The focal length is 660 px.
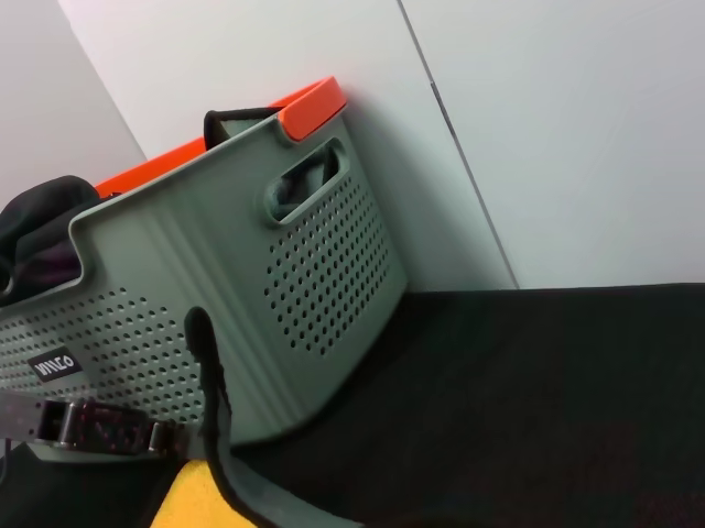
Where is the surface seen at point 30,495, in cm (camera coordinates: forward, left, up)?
(56.4, 27.6, -19.3)

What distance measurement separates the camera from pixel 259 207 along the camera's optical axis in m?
0.422

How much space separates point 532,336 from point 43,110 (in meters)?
0.558

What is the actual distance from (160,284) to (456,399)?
194 millimetres

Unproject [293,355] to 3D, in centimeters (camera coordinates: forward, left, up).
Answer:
(43.7, 4.3, -5.9)

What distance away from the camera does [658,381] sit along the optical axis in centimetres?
34.8

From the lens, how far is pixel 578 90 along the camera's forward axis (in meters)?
0.423

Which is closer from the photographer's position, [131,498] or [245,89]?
[131,498]

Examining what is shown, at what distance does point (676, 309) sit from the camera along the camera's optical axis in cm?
39.5

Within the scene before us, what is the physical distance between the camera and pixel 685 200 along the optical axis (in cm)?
42.3

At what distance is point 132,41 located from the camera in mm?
680

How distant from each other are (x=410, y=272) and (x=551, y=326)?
0.177 meters

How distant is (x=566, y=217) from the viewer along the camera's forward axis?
1.559ft

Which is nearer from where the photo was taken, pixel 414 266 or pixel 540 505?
pixel 540 505

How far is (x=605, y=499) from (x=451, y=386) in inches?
5.46

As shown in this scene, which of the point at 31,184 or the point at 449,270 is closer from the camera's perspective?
the point at 449,270

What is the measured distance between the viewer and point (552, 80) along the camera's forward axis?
16.91 inches
